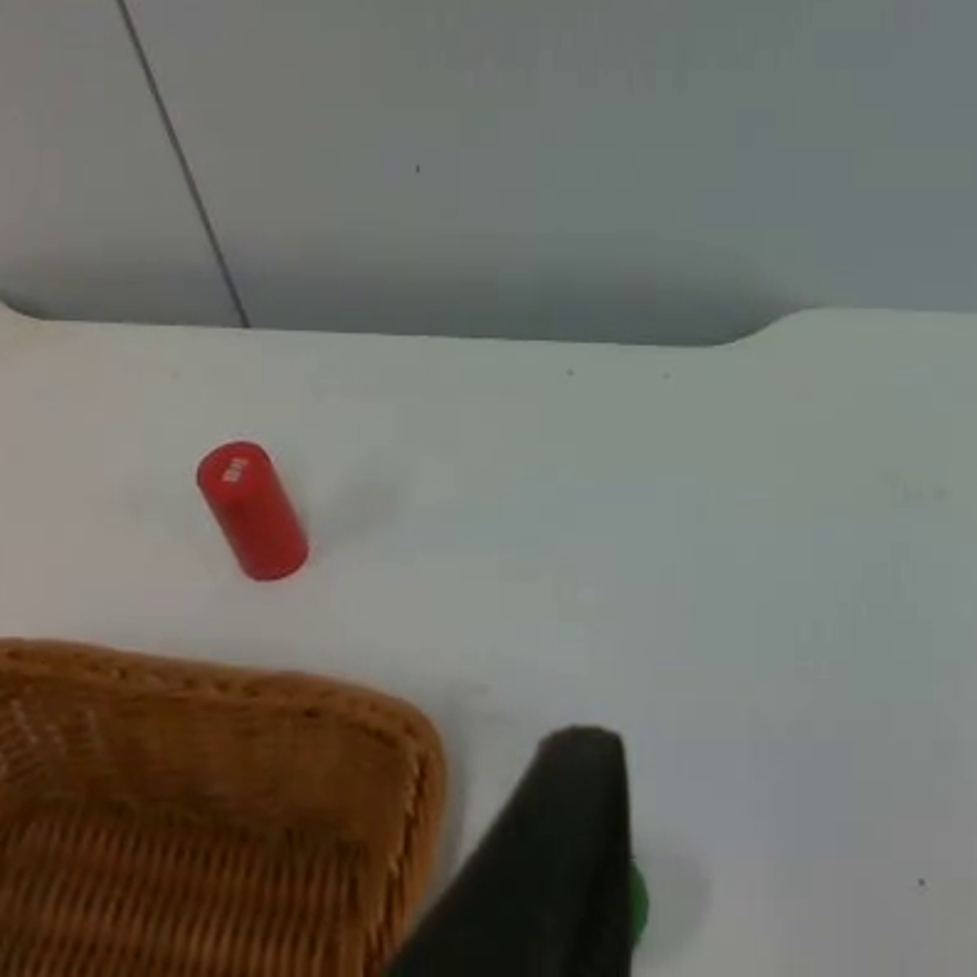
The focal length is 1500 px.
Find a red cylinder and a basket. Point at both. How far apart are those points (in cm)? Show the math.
Red cylinder: pixel (238, 477), depth ≈ 57.9 cm
Basket: pixel (122, 815), depth ≈ 54.8 cm
Offset across the image ≈ 12.5 cm
Depth offset = 57.9 − 54.8 = 3.1 cm
Straight-line distance = √(offset across the image² + depth offset²) = √(12.5² + 3.1²) = 12.9 cm
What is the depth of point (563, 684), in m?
0.586
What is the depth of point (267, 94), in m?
0.645
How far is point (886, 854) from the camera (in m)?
0.533
